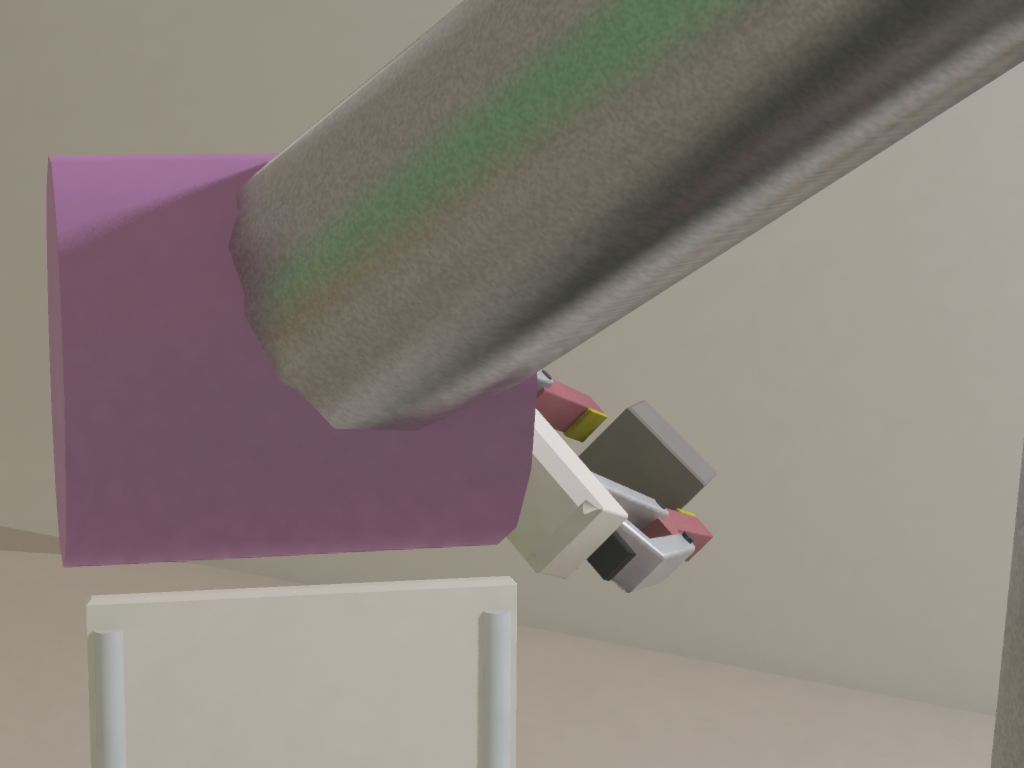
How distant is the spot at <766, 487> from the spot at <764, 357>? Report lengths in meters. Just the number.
0.28
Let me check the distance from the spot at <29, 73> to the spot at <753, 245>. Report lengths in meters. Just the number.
2.10
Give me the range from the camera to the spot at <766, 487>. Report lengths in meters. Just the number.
4.65
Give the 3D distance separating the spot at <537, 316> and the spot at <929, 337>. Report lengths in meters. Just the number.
4.00
